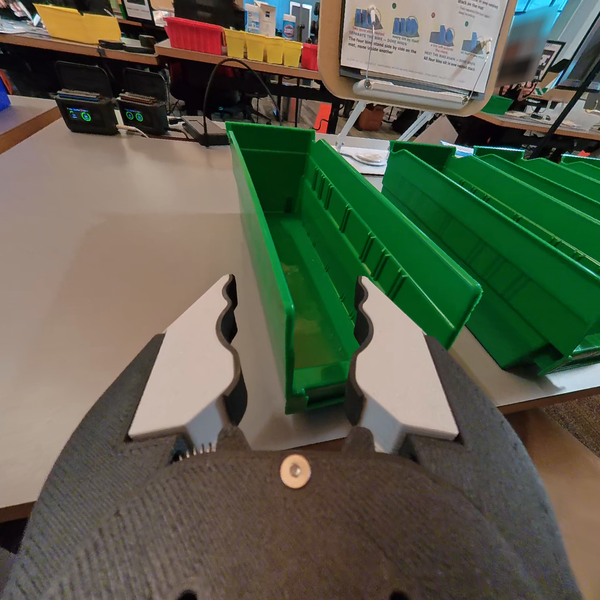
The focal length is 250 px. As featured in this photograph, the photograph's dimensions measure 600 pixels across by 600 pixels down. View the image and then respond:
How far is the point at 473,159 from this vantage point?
12.71 inches

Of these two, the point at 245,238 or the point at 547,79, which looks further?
the point at 547,79

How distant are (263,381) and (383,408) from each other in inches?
5.25

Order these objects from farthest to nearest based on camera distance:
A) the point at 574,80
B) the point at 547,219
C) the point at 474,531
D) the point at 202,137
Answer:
the point at 574,80 → the point at 202,137 → the point at 547,219 → the point at 474,531

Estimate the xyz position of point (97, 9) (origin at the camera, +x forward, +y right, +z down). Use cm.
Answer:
(155.3, -125.2, -179.2)

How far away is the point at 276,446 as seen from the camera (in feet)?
0.517

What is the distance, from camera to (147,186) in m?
0.359

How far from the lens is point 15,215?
27.6 cm

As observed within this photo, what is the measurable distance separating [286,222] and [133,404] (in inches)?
12.14

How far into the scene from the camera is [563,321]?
0.565ft

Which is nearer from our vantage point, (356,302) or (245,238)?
(356,302)

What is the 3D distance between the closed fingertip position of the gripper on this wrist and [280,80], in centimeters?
201.3

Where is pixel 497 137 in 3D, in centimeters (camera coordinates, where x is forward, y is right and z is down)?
(221.9, 174.3, -143.1)

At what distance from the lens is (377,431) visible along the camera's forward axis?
0.224ft

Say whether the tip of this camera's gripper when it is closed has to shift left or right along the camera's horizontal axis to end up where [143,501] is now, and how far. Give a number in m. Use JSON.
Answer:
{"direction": "left", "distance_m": 0.029}

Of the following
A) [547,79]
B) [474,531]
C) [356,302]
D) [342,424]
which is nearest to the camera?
[474,531]

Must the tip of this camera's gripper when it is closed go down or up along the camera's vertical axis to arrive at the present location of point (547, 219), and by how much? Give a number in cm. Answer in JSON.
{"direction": "up", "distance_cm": 6.7}

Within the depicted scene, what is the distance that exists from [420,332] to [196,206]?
0.341m

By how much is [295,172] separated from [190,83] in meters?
1.919

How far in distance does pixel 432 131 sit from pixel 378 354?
313.2 centimetres

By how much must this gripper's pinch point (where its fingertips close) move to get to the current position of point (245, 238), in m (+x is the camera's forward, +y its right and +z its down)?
(0.151, -0.066, -0.060)

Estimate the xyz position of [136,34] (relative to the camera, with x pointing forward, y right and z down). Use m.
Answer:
(1.927, -1.252, -2.035)

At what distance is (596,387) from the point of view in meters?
0.226

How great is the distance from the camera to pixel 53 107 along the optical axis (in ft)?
1.687

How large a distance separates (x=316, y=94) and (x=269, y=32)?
0.478 m

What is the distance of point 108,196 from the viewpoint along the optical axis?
32.8 centimetres

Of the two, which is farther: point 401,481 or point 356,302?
point 356,302
